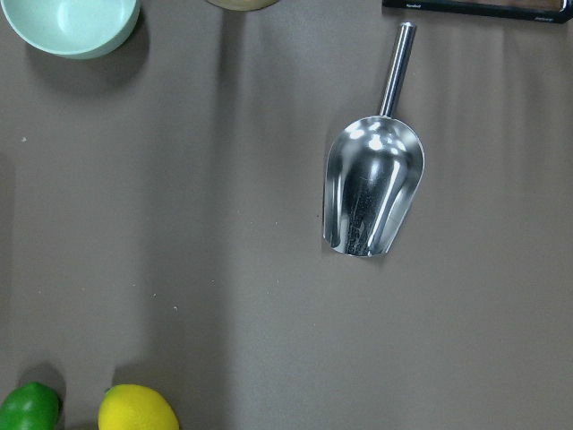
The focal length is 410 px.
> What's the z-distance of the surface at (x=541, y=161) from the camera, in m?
0.465
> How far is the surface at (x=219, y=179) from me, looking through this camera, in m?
0.456
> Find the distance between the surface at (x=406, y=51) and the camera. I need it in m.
0.415
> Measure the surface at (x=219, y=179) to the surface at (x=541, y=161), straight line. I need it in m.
0.361
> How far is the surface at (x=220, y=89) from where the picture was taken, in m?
0.459
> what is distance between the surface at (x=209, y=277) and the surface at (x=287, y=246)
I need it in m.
0.092
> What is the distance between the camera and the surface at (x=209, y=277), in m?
0.452
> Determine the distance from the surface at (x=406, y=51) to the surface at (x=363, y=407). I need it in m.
0.377
